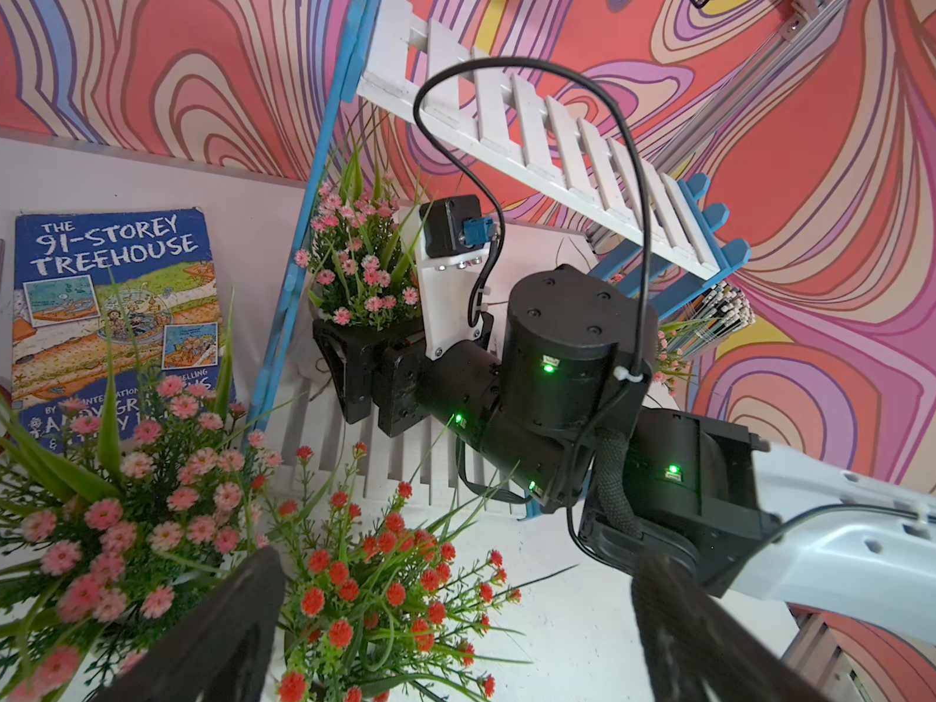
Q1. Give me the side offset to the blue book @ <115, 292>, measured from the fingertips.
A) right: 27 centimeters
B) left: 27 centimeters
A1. B

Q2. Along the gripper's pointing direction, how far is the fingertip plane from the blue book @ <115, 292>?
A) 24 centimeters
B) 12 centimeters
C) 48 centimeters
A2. A

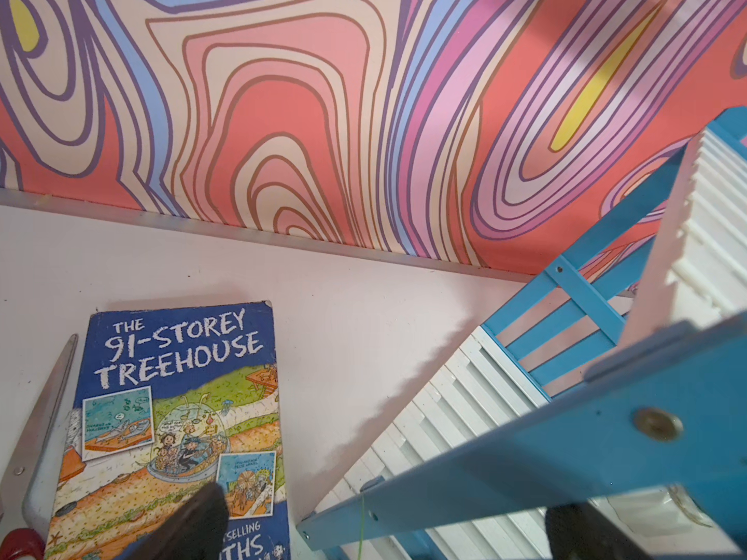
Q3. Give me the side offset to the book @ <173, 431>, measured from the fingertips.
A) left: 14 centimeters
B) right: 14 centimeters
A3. A

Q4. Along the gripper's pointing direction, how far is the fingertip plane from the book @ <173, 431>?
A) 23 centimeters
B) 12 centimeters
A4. B

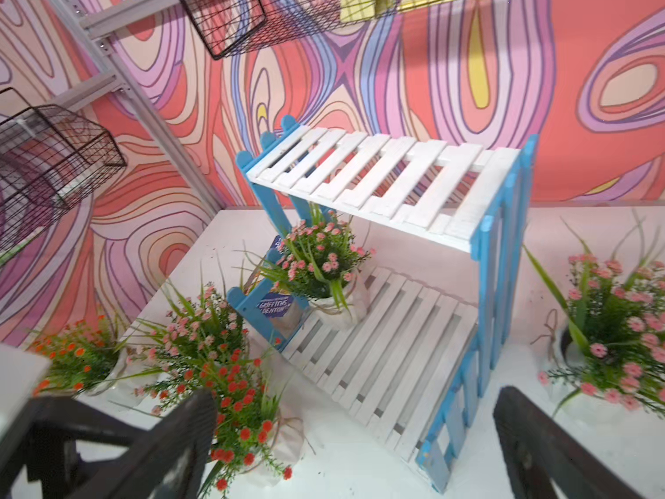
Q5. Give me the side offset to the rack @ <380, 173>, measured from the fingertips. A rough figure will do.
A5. Right: 2 centimeters

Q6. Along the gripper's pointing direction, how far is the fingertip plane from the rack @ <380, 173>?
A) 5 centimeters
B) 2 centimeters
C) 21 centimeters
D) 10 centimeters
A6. C

